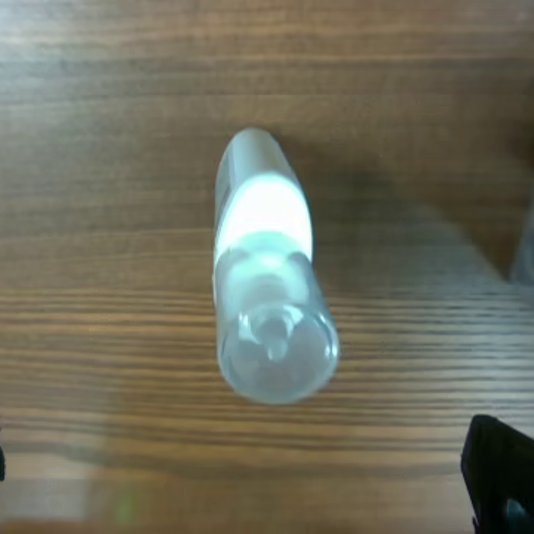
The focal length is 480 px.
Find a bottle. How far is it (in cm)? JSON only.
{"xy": [279, 340], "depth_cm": 11.5}
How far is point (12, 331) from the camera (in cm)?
28.1
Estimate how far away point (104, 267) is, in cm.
26.4
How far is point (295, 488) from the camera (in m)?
0.336
